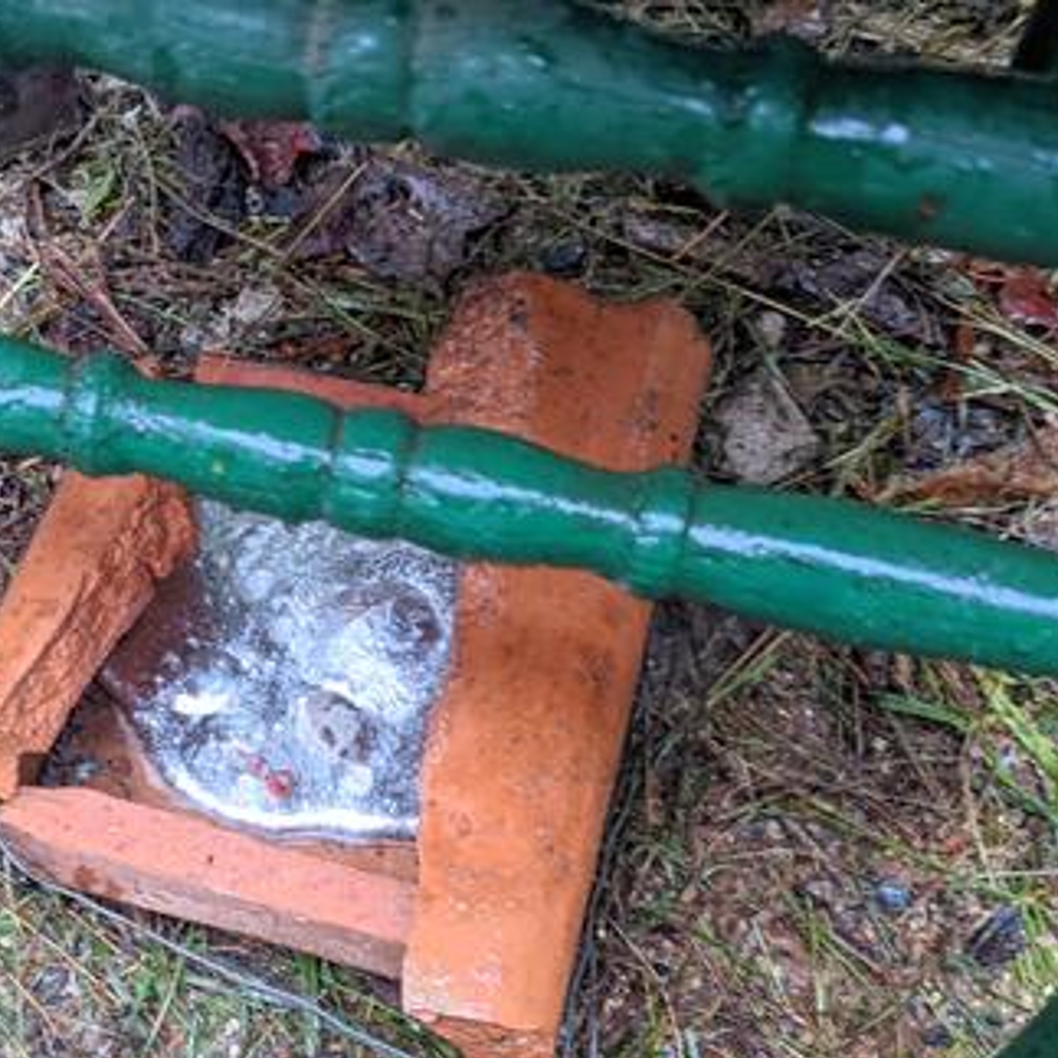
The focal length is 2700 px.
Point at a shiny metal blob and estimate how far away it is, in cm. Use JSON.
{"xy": [293, 676], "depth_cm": 72.0}
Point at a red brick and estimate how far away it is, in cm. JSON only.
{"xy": [535, 669], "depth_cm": 66.8}
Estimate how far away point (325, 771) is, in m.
0.705
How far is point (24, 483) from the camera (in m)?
0.780
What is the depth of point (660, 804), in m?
0.717
